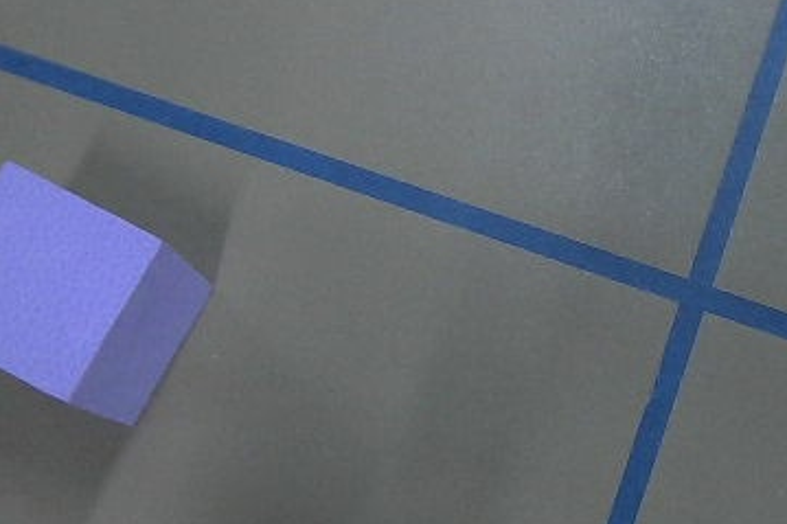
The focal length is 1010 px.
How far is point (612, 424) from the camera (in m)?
0.385
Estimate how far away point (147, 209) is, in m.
0.395
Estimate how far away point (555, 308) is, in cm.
39.3
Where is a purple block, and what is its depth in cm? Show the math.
Pixel: (53, 290)
Endpoints: (19, 379), (107, 214)
Apparent size = √((107 - 19)² + (379 - 214)²) = 187 px
Real size ≈ 6.0 cm
Distance from the camera = focal length · real size / apparent size = 1010 · 6.0 / 187 = 32.4 cm
